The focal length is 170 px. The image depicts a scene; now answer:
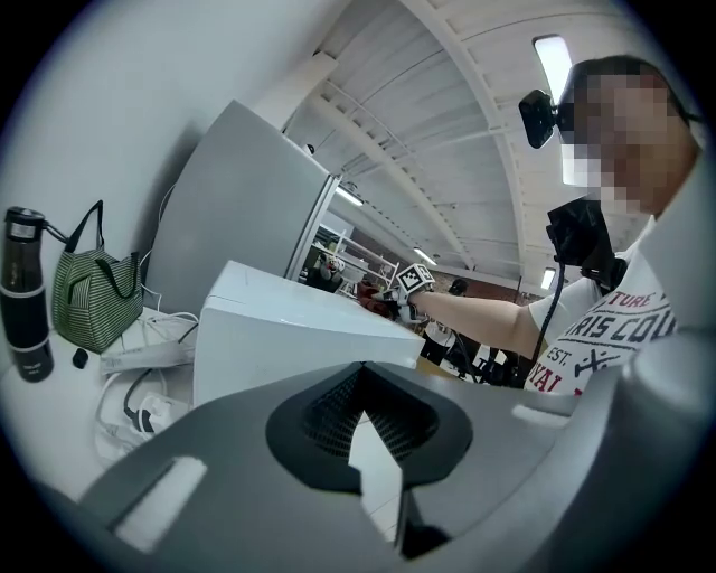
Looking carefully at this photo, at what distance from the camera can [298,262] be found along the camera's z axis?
70.1 centimetres

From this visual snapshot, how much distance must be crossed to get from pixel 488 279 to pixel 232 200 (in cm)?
491.9

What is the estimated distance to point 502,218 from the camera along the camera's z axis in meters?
2.143

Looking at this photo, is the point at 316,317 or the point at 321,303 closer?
the point at 316,317

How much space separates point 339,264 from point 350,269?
208.5 centimetres

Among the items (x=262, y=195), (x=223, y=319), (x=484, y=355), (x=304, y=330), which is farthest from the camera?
(x=484, y=355)

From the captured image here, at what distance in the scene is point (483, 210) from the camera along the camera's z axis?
2.243 m

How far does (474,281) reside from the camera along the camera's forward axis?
386.5 cm

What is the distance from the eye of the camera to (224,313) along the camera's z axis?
0.460 ft

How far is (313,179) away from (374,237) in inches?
152.16

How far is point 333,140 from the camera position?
2063 millimetres

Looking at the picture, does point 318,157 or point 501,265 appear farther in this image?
point 501,265

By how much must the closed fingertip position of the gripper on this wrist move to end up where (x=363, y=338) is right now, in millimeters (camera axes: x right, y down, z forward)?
(-1, 36, 156)

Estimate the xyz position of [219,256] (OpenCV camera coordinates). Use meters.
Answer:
(-0.474, -0.090, 0.480)

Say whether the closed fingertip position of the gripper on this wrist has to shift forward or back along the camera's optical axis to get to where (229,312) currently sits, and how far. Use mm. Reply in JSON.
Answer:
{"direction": "forward", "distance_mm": 33}

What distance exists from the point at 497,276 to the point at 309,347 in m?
4.918

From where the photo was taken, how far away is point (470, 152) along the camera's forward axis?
1420mm

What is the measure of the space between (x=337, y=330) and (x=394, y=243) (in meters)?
4.384

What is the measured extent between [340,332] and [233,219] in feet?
1.803

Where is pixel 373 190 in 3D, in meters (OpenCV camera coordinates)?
(0.288, -1.831, 3.096)

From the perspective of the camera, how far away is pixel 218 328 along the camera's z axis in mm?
140

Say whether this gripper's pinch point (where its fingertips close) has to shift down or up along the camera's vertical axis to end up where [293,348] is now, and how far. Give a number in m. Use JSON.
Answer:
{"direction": "down", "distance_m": 0.029}

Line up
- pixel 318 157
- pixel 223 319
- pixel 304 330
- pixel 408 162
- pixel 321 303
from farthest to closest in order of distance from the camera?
pixel 318 157 > pixel 408 162 > pixel 321 303 > pixel 304 330 > pixel 223 319

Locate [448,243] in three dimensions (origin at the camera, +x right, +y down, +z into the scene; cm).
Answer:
(223.0, -99.3, 387.2)

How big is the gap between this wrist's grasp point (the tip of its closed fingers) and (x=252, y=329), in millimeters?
132

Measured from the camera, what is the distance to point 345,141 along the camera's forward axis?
2029 mm
